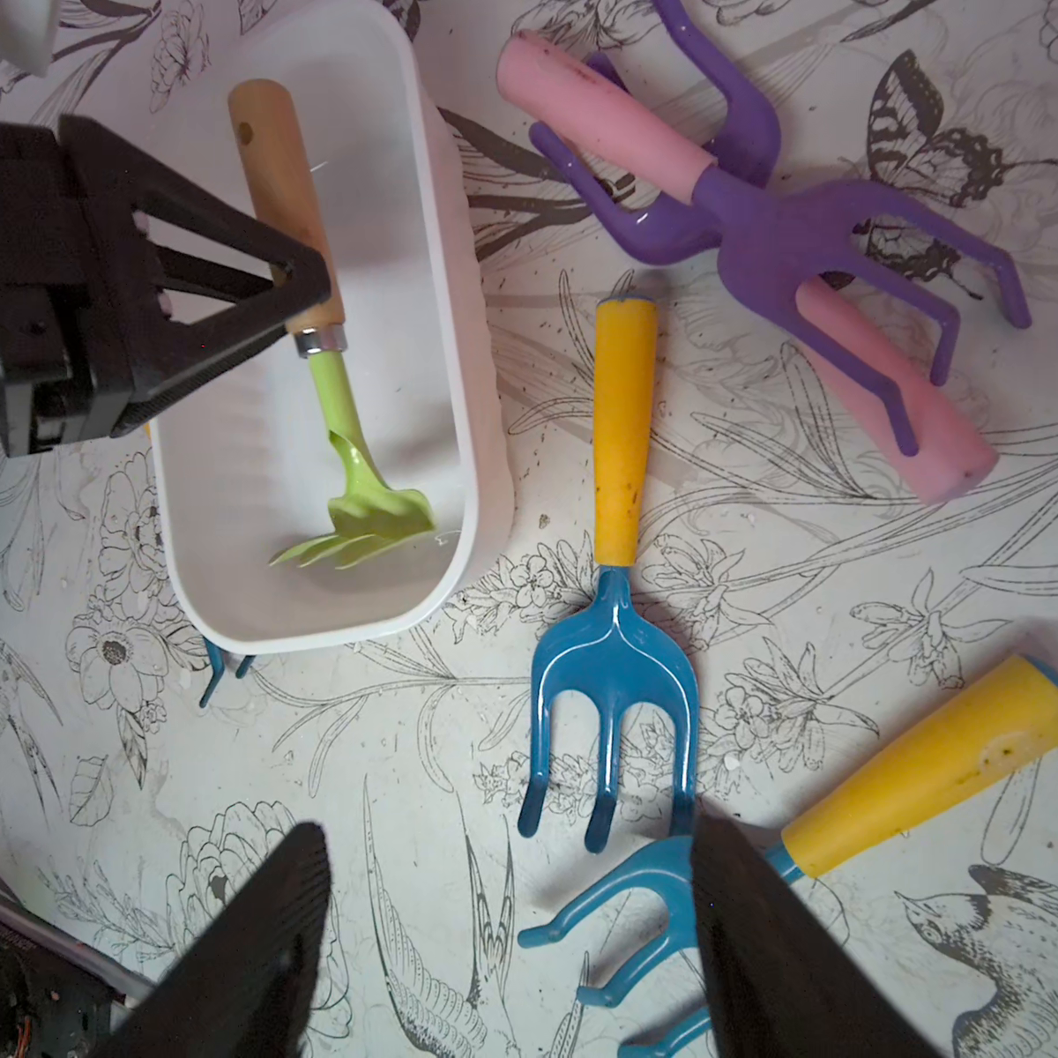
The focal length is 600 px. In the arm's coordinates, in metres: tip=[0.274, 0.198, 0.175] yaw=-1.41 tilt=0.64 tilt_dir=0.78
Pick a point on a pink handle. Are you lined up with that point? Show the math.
Pink handle: at (546, 82)
Spot straight below the gripper: (671, 672)
Offset right in the image ~ -0.042 m
Offset up in the image ~ 0.220 m
Image right, in the arm's axes = (cos(yaw), sin(yaw)) = (cos(-1.41), sin(-1.41)) = (0.160, -0.987)
Image up, in the arm's axes = (-sin(yaw), cos(yaw)) = (0.987, 0.160)
Move = offset right * image right + offset up * image up = -0.042 * (0.160, -0.987) + 0.220 * (0.987, 0.160) = (0.210, 0.077) m
New position = tip + move = (0.274, 0.198) + (0.210, 0.077) = (0.484, 0.275) m
Length of the move = sqrt(0.210**2 + 0.077**2) = 0.224 m
Lined up (within 0.02 m)? 0.224 >= 0.02, so no
